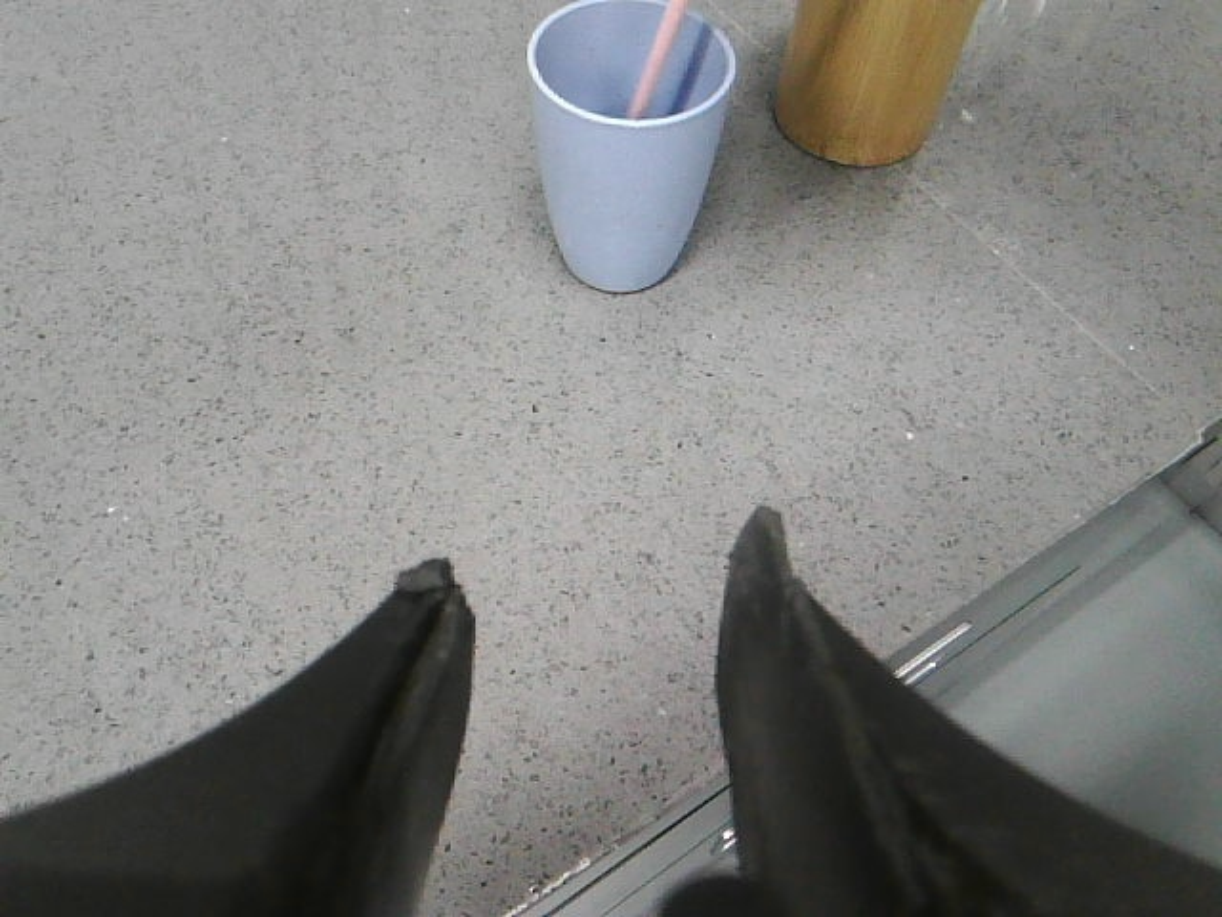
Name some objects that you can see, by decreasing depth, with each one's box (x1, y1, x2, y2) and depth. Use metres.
brown cylindrical container: [775, 0, 980, 166]; 0.443 m
pink stick: [628, 0, 687, 120]; 0.369 m
light blue cup: [527, 0, 735, 292]; 0.365 m

